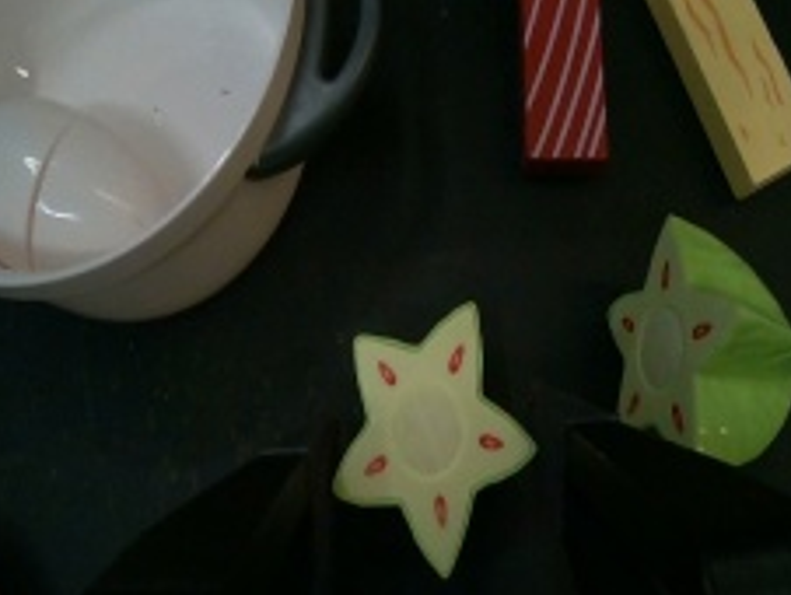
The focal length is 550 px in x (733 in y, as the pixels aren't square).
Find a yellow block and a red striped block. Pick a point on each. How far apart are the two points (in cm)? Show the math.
Yellow block: at (726, 40), depth ≈ 17.9 cm
Red striped block: at (561, 22), depth ≈ 18.0 cm
Offset across the image ≈ 5.4 cm
Depth offset = 18.0 − 17.9 = 0.1 cm
Straight-line distance = √(offset across the image² + depth offset²) = √(5.4² + 0.1²) = 5.4 cm
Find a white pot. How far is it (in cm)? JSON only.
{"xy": [131, 92], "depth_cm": 17.8}
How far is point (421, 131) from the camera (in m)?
0.185
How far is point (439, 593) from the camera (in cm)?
16.3
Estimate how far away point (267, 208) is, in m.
0.153
